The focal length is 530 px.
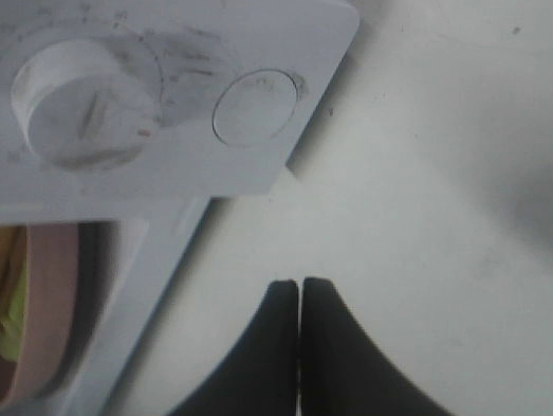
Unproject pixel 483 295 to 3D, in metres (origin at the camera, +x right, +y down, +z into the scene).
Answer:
(0.069, 0.029, 0.177)

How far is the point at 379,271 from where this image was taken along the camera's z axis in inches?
8.36

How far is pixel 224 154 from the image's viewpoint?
0.21 meters

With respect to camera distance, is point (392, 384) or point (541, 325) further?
point (541, 325)

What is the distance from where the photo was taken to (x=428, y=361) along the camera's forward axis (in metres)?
0.20

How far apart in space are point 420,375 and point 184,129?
0.408 feet

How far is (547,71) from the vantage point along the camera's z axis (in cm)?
15.7

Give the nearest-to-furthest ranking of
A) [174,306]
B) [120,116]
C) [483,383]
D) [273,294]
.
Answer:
[273,294] → [120,116] → [483,383] → [174,306]

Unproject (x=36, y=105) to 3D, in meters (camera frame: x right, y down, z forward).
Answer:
(-0.062, -0.027, 0.140)

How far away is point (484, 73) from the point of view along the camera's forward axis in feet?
0.57

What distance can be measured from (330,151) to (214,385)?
0.17m

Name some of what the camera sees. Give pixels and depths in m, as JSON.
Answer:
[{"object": "round button", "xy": [257, 109], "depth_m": 0.198}]

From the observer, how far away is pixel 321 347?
0.291ft

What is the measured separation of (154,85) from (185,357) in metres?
0.21

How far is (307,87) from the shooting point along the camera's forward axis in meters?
0.20

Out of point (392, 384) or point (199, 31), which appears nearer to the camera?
point (392, 384)

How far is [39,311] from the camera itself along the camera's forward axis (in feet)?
0.96
